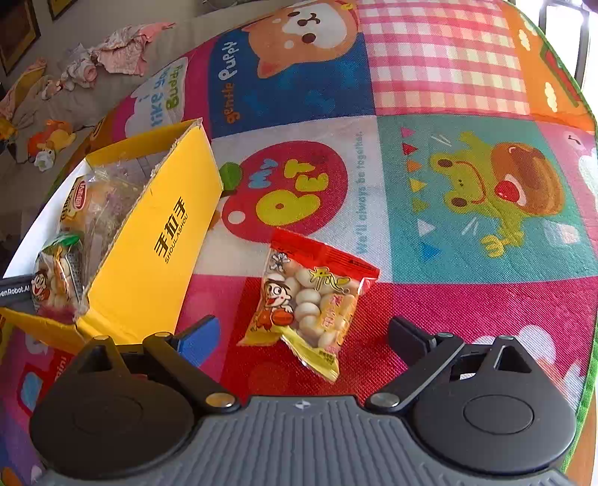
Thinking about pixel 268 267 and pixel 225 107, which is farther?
pixel 225 107

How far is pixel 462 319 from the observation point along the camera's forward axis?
0.495 ft

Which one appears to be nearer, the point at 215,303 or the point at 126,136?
the point at 215,303

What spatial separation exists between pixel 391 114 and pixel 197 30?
915 mm

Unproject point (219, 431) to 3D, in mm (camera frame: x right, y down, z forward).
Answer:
(-17, 35, 46)

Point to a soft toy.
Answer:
(49, 142)

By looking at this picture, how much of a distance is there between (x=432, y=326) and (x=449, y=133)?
8.06 inches

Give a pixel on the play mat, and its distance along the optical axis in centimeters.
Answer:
[449,180], 21.8 centimeters

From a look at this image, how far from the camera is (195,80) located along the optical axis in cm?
29.8

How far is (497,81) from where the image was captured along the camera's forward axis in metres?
0.222

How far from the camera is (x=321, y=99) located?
27.8 centimetres

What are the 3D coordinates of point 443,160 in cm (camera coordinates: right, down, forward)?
(13.2, -8.8, 23.1)

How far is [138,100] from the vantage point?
0.326m

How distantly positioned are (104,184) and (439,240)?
10.97 inches

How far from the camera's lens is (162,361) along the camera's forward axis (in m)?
0.071

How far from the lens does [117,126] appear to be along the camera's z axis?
340mm

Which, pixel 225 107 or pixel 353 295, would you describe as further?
pixel 225 107

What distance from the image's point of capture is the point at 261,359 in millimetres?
155

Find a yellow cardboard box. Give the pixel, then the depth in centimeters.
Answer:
(165, 239), 16.8 centimeters

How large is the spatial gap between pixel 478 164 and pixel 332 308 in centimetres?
20.1
